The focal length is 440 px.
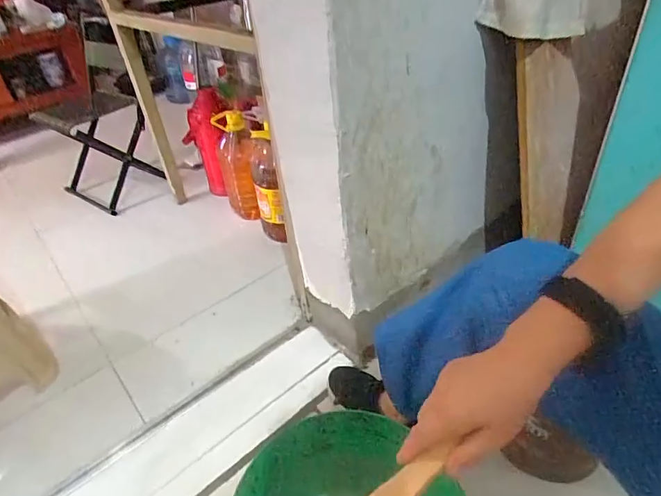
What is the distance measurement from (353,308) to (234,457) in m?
0.341

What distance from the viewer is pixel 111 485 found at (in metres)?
0.756

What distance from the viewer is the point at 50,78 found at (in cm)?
211.1

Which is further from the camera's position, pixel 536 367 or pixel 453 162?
pixel 453 162

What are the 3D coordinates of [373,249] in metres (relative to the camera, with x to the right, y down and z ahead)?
(0.082, 0.002, 0.837)

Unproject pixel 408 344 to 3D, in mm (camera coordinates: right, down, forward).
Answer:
(126, 156, 707)

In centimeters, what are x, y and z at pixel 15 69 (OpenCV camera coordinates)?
(-149.3, -84.8, 207.8)

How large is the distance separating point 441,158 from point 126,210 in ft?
3.707

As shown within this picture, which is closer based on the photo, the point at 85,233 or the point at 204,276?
the point at 204,276

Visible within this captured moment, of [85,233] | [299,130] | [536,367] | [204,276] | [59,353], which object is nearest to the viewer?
[536,367]

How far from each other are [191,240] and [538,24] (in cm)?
111.7

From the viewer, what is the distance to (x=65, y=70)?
2.072 m

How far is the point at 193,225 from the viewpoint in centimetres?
145.0

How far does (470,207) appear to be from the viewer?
97.5 cm

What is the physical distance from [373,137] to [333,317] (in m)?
0.410

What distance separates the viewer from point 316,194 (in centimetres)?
77.2

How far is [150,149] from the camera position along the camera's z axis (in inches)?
60.19

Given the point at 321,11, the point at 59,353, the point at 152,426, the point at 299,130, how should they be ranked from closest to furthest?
the point at 321,11 < the point at 299,130 < the point at 152,426 < the point at 59,353

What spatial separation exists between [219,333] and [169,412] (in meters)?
0.245

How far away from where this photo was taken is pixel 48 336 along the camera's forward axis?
3.485 feet

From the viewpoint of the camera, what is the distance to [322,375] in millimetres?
901

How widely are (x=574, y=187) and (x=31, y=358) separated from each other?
119.1 cm

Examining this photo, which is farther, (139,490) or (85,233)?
(85,233)
